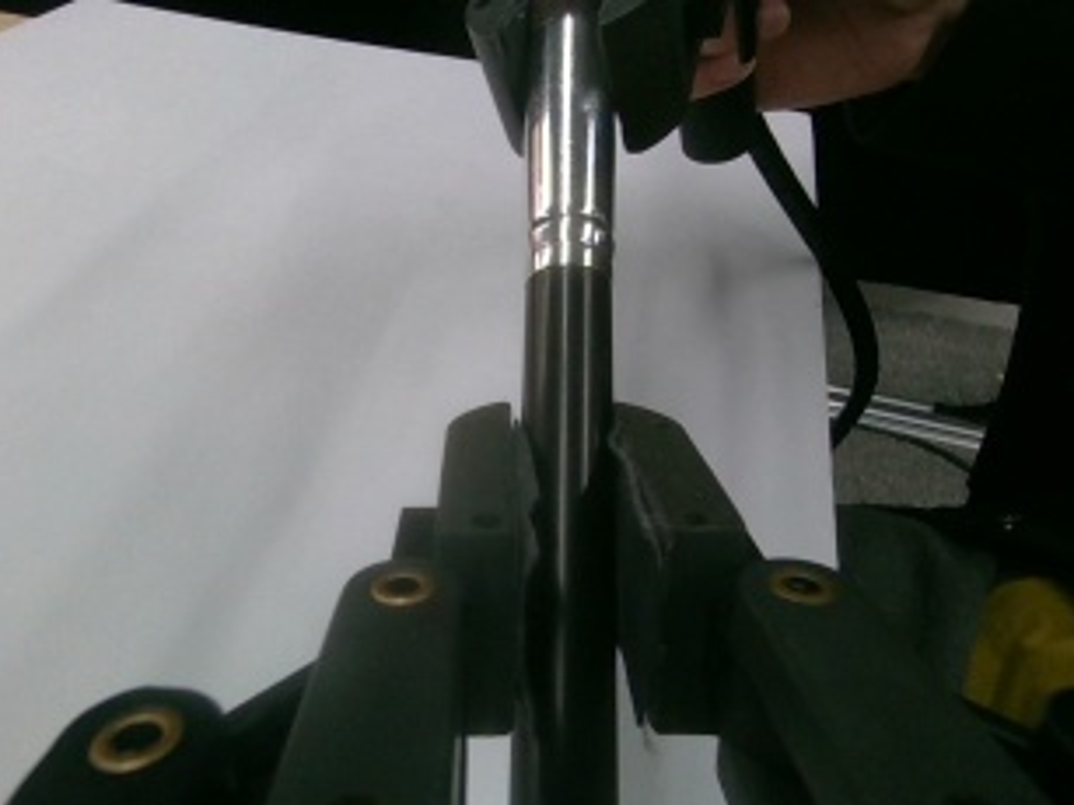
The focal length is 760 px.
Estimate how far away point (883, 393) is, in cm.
125.6
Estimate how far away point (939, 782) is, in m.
0.04
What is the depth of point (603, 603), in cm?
8.1
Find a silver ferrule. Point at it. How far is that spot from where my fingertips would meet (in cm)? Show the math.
Where the fingertips would meet: at (551, 470), depth ≈ 11.4 cm
Silver ferrule: at (571, 113), depth ≈ 11.0 cm
Ahead = object depth − fingertip depth = 11.0 − 11.4 = -0.4 cm
Right of the fingertips ≈ 0.3 cm
Down from the fingertips ≈ -5.2 cm
Total distance = √(ahead² + right² + down²) = √((-0.4)² + 0.3² + (-5.2)²) = 5.2 cm
